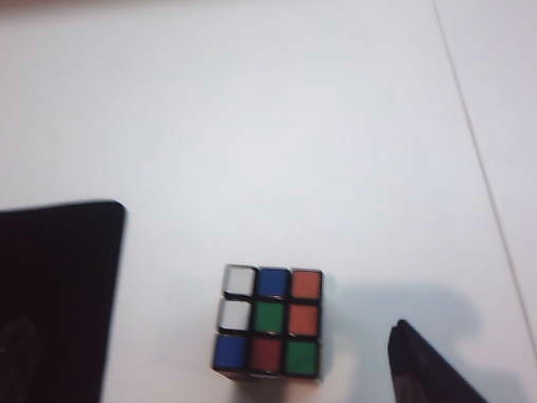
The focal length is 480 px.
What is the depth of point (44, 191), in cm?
40.0
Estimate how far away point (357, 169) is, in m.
0.37
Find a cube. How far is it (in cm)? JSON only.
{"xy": [269, 321], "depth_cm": 26.4}
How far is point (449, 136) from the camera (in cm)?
37.6
